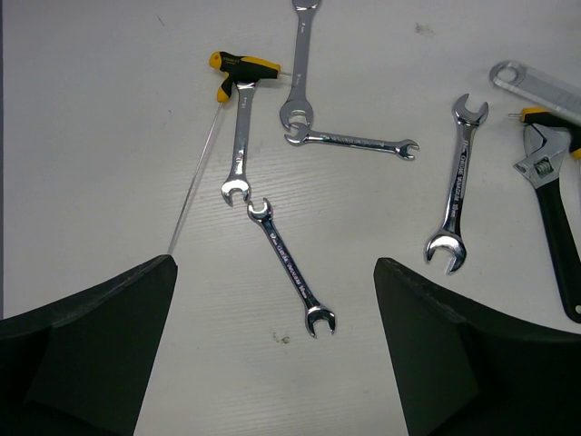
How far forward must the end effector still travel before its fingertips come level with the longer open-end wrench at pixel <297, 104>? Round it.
Approx. 25 cm

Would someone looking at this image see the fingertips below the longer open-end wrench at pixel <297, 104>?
Yes

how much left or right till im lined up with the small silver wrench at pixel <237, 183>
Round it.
Left 5 cm

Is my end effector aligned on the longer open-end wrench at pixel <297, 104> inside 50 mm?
No

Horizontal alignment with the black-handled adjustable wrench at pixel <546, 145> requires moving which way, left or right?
Right

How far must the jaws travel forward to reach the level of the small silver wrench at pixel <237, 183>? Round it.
Approx. 18 cm

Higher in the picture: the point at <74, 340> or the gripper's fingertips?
The gripper's fingertips

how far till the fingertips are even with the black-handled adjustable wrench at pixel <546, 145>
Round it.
Approx. 20 cm

